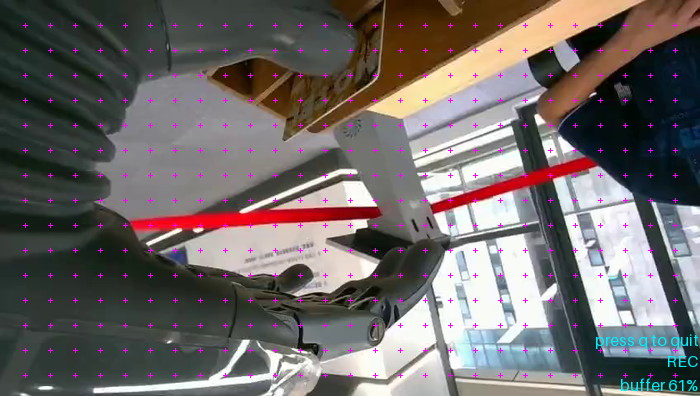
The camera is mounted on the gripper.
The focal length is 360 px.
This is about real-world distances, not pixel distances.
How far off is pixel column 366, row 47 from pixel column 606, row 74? 75 cm
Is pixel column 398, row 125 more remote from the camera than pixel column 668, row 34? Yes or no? yes
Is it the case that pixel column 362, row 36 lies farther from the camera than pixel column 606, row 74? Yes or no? no
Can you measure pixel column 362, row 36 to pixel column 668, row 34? 75 cm
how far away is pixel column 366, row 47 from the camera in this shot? 13 cm
